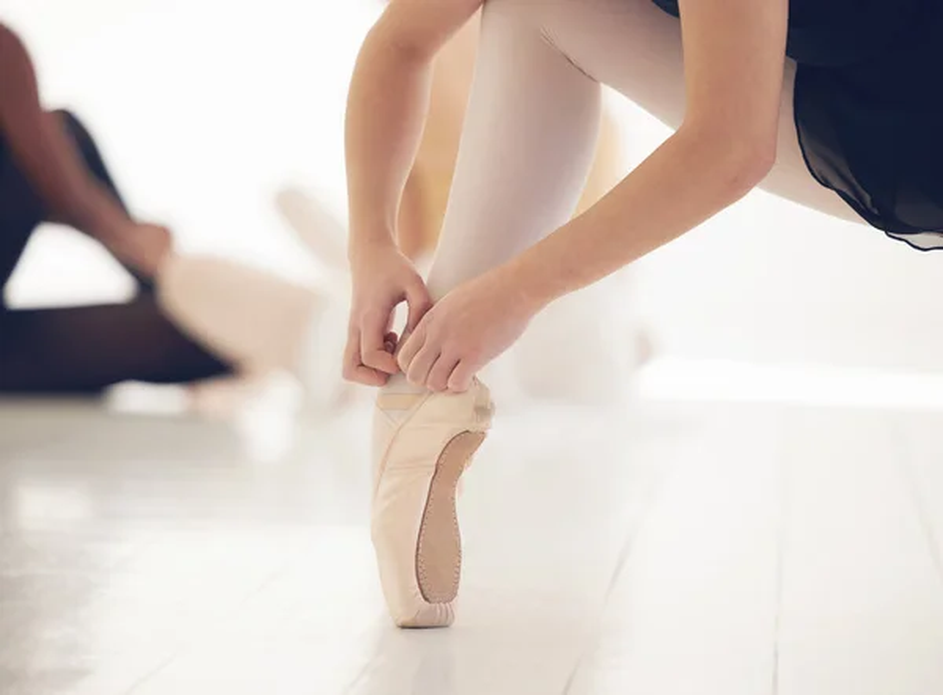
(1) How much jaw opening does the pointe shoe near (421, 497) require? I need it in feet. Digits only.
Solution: 0.2
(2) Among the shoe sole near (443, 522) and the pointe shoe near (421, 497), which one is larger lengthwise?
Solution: pointe shoe
